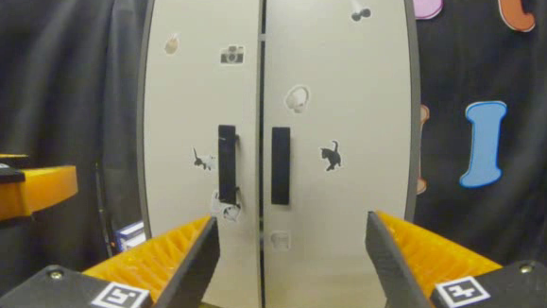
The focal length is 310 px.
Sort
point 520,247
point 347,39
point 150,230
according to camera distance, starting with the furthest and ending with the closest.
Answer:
point 520,247
point 150,230
point 347,39

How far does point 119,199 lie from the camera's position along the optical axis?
1.03 metres

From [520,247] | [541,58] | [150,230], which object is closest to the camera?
[150,230]

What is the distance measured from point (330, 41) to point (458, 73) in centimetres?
56.1

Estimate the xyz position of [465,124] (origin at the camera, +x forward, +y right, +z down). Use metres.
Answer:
(0.809, 0.598, -0.077)

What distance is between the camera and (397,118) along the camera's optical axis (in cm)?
48.8

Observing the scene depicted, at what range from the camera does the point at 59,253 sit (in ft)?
2.69

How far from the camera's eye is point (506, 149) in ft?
2.62

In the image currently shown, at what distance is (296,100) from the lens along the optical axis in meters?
0.51

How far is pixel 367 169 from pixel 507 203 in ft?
2.49

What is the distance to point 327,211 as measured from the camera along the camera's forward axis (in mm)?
531

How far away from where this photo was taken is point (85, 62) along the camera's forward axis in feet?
2.84

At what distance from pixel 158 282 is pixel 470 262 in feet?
0.38

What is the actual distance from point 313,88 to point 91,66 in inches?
33.07

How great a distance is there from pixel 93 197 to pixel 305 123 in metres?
0.90

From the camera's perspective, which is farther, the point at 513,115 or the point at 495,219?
the point at 495,219

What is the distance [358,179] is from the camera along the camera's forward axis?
0.52 metres

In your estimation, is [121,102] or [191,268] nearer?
[191,268]

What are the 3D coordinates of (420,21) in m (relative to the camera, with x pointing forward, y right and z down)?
(0.763, 0.458, -0.444)

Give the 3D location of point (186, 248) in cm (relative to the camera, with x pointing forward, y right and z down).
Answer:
(13.0, -3.9, 5.1)

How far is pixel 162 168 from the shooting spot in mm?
543

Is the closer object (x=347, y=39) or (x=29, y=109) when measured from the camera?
(x=347, y=39)

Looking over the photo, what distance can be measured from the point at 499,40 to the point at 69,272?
1.12 metres
